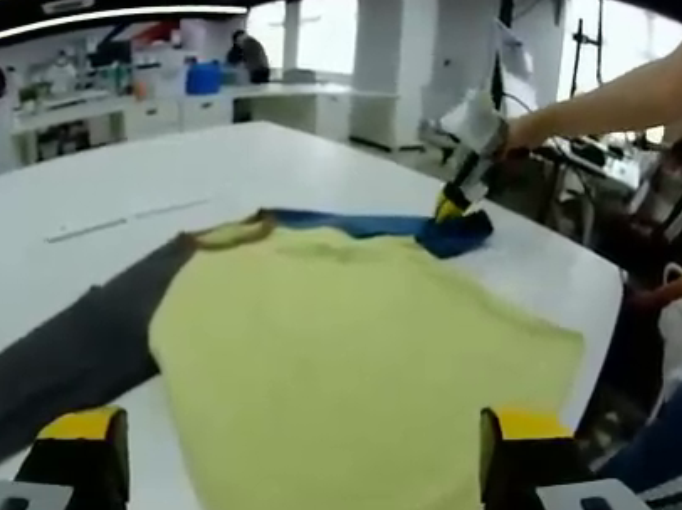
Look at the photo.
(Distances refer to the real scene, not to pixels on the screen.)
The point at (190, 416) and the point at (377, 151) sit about 414.5 cm from each other.
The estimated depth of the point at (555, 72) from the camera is 337.5 cm.
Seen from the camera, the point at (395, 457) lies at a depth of 20.6 cm.
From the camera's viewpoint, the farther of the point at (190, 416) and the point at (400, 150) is the point at (400, 150).
